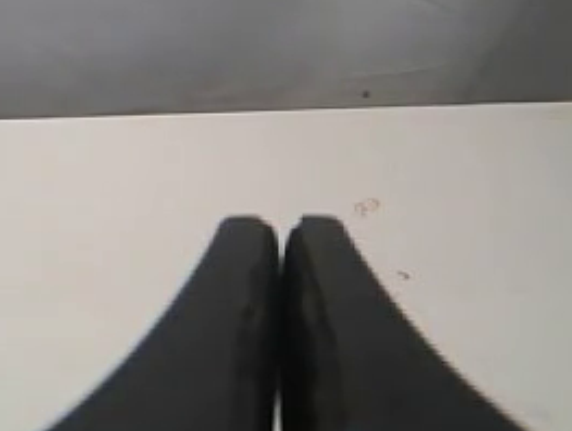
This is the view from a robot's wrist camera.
Euclidean the spot at (268, 390)–the spot at (531, 92) (inches): 35.6
closest to lens, the spot at (268, 390) or the spot at (177, 244): spot at (268, 390)
farther-by the spot at (531, 92) vs the spot at (412, 395) (inches): 34.8
the spot at (190, 33) z distance from camera (inches): 36.8
distance the spot at (412, 395) to the spot at (203, 388) (inches): 0.6
the spot at (20, 364) vs the spot at (203, 388) nearer: spot at (203, 388)
